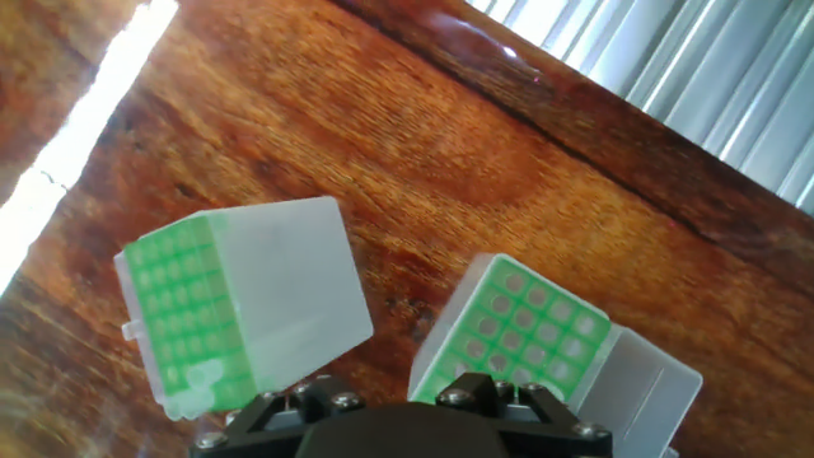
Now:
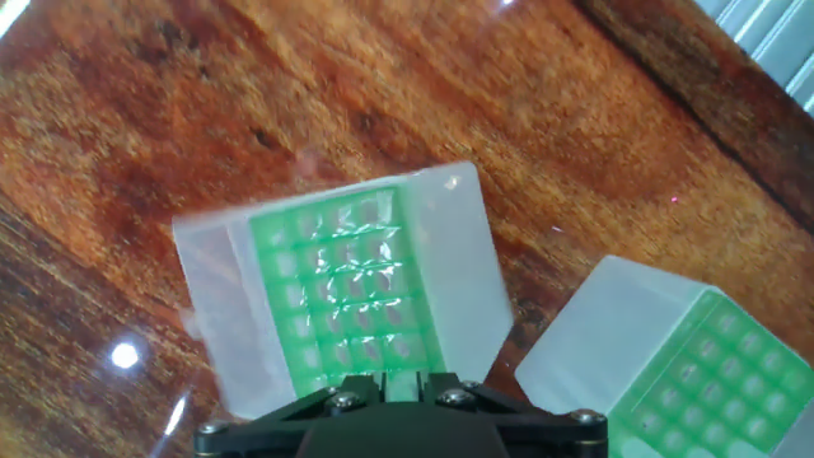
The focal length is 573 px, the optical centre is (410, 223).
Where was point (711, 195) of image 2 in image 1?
[567, 193]
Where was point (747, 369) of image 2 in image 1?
[537, 319]
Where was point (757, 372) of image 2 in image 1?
[546, 320]
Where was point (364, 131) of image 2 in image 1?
[263, 175]
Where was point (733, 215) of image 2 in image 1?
[591, 208]
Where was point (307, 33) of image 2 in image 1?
[211, 106]
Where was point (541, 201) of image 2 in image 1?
[416, 214]
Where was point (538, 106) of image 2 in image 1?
[402, 138]
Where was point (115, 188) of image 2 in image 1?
[78, 242]
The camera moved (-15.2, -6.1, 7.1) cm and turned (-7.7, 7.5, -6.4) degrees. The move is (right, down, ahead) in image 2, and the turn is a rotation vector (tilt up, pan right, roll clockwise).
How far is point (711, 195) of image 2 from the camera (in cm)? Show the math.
Match in image 1: (567, 193)
Lens distortion: small
Corrected for the turn = (567, 193) rotated by (7.7, -7.5, 6.4) degrees = (497, 130)
Disparity in x = 497 - 711 = -214 px
Pixels from centre = 497 - 410 = 87 px
Depth = (focal length * move right - pixels from centre * move ahead) / disparity = (573 * (-15.2) - 87 * 7.1) / (-214) = (-8709.6 - 617.7) / (-214) = -9327.3 / (-214) = 43.6 cm
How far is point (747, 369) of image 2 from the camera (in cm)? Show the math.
Match in image 1: (537, 319)
Lens distortion: small
Corrected for the turn = (537, 319) rotated by (7.7, -7.5, 6.4) degrees = (452, 249)
Disparity in x = 452 - 747 = -295 px
Pixels from centre = 452 - 410 = 42 px
Depth = (focal length * move right - pixels from centre * move ahead) / disparity = (573 * (-15.2) - 42 * 7.1) / (-295) = (-8709.6 - 298.2) / (-295) = -9007.8 / (-295) = 30.5 cm
